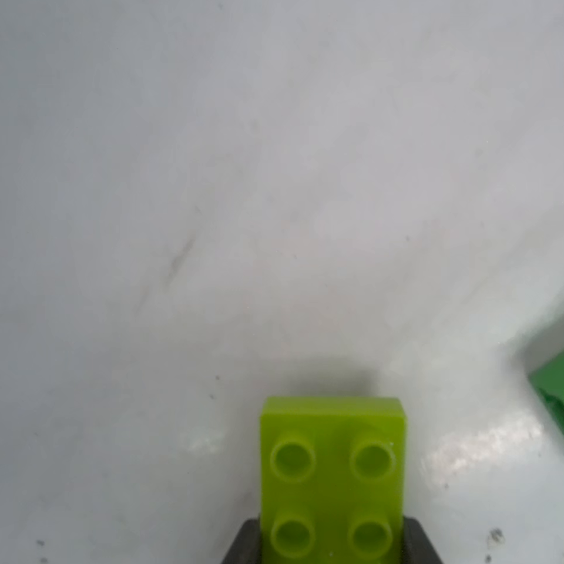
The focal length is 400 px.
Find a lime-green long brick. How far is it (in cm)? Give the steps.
Location: (331, 443)
Endpoints: (263, 538), (399, 538)
Size in the image = 399 - 263 = 136 px
True size ~ 2.8 cm
Distance = focal length * true size / size in the image = 400 * 2.8 / 136 = 8.2 cm
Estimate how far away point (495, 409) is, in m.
0.100
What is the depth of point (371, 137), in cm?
9.2
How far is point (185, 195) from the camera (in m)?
0.093
